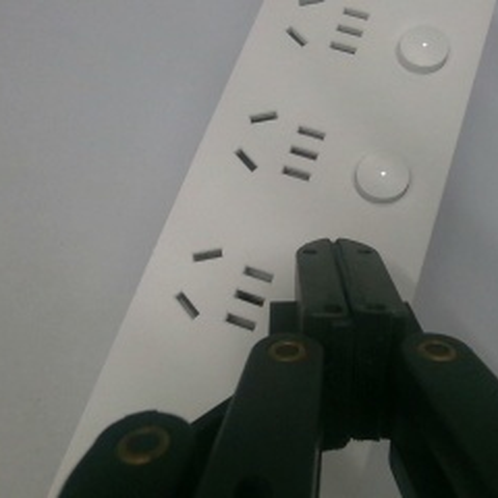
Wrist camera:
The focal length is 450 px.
<question>Find the power strip located at (322, 160) in the image. Is the button located at (422, 46) to the right or left of it?</question>
<answer>right</answer>
<question>which way does the button located at (422, 46) move in the image to get to the power strip located at (322, 160), up or down?</question>
<answer>down</answer>
<question>Is the button located at (422, 46) less than 0.03 m wide? (yes/no)</question>
<answer>yes</answer>
